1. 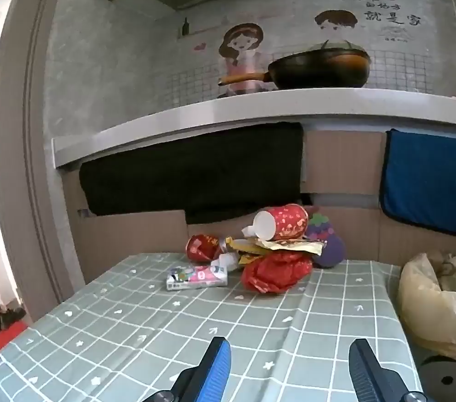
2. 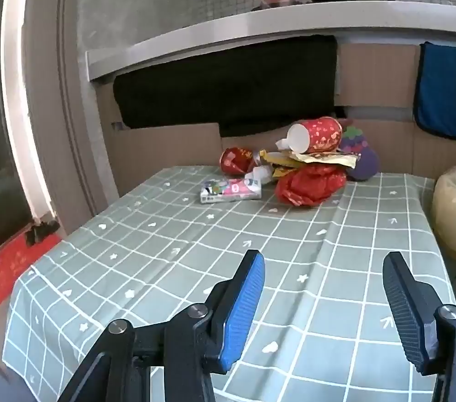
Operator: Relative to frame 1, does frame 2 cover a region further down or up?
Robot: down
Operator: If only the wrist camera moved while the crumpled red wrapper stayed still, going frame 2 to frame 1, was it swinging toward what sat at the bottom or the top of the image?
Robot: the top
